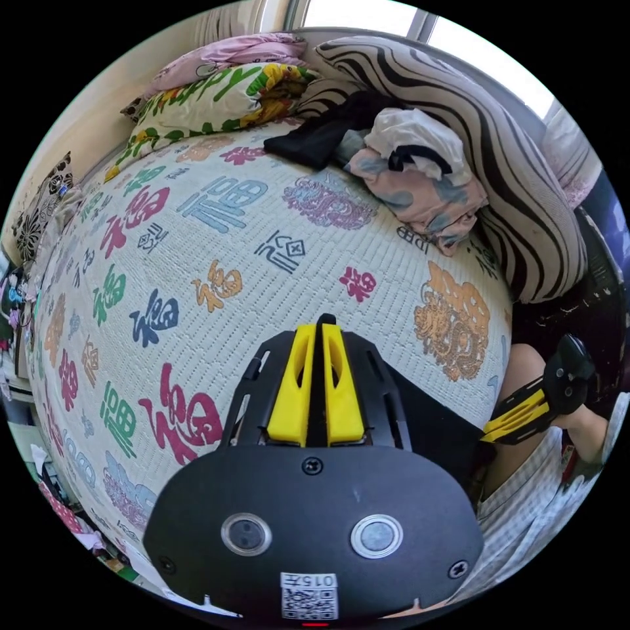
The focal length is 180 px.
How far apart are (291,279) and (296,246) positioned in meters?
0.053

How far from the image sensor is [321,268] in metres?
0.229

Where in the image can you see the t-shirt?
(433, 420)

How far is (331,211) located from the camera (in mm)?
265

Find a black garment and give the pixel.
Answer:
[321,135]

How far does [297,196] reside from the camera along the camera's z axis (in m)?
0.268

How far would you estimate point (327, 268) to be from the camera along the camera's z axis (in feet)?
0.756

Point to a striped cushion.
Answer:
[505,157]

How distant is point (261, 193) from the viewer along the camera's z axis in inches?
10.26

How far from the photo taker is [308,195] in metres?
0.272

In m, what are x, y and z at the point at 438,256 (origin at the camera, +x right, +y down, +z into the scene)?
(0.215, -0.114, 0.274)

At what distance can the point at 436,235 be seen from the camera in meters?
0.273

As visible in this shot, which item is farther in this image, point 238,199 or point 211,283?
point 238,199

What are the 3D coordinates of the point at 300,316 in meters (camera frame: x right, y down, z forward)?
(-0.019, -0.005, 0.206)

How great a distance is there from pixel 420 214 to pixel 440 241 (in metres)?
0.062

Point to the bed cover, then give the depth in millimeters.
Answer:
[197, 262], 209 millimeters

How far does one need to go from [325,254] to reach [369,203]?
0.160 m

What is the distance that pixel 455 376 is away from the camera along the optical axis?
210 mm

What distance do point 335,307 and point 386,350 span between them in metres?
0.080

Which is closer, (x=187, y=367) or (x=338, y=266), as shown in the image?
(x=187, y=367)

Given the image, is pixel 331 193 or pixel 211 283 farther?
pixel 331 193
